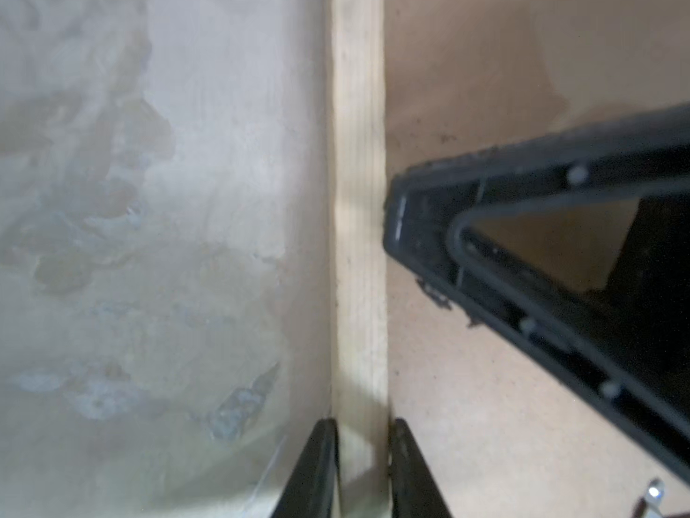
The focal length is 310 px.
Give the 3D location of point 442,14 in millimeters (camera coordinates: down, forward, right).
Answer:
(-73, 98, 32)

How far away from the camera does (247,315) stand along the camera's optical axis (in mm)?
102

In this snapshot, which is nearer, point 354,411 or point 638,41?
point 354,411

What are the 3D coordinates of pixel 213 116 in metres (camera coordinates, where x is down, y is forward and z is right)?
(-0.041, 0.098, -0.040)

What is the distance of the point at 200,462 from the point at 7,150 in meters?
0.102

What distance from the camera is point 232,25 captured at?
0.098 m

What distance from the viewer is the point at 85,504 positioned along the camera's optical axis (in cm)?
9.9

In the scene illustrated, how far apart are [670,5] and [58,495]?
25.6 cm

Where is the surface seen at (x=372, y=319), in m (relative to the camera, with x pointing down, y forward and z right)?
(0.015, 0.087, 0.008)

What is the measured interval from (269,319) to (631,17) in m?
0.161

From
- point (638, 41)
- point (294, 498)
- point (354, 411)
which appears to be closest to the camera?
point (294, 498)

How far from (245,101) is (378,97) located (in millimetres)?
43

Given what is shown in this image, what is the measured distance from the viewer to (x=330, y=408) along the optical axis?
0.345 feet

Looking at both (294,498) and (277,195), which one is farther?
(277,195)

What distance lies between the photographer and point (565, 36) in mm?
103

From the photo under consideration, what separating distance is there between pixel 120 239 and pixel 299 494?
3.26 inches

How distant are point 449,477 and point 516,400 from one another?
0.035m

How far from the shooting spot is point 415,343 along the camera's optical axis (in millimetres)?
106

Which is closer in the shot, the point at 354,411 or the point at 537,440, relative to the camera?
the point at 354,411

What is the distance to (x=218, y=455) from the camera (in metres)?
0.103

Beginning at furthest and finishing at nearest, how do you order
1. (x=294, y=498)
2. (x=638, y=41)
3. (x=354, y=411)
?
(x=638, y=41) → (x=354, y=411) → (x=294, y=498)

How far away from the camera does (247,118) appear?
0.326 ft

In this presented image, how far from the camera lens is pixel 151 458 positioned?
3.97 inches
